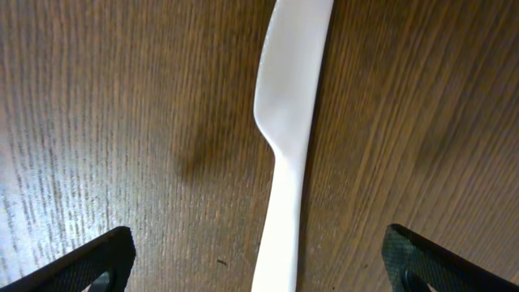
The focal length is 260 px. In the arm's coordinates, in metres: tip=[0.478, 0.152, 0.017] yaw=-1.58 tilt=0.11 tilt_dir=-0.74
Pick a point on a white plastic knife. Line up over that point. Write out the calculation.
White plastic knife: at (287, 81)
Where the gripper would land: (254, 201)
Offset right in the image ≈ 0.012 m
Offset up in the image ≈ 0.053 m
Image right, in the arm's axes = (cos(yaw), sin(yaw)) = (cos(-1.58), sin(-1.58)) = (-0.009, -1.000)
Image up, in the arm's axes = (-sin(yaw), cos(yaw)) = (1.000, -0.009)
Move = offset right * image right + offset up * image up = 0.012 * (-0.009, -1.000) + 0.053 * (1.000, -0.009) = (0.053, -0.012) m
Goal = tip + move = (0.478, 0.152) + (0.053, -0.012) = (0.531, 0.140) m
Distance to move = sqrt(0.053^2 + (-0.012)^2) = 0.054 m
Already lined up (within 0.02 m)? 0.054 >= 0.02, so no
